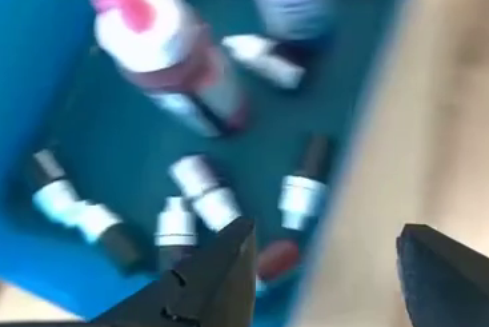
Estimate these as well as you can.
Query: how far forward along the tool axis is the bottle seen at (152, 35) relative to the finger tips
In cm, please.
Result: 5.6 centimetres.
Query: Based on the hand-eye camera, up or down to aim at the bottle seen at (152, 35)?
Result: Up.
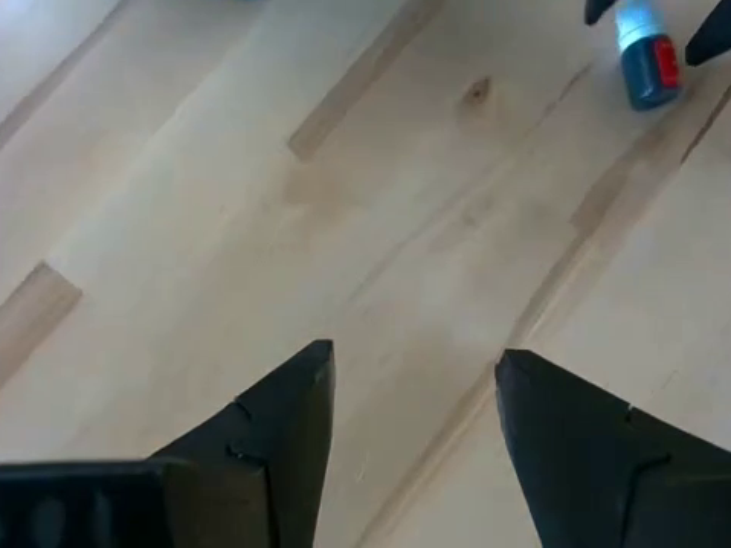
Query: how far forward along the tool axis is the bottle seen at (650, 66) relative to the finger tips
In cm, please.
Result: 10.9 centimetres.
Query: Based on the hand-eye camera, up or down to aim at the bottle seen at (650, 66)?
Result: Up.
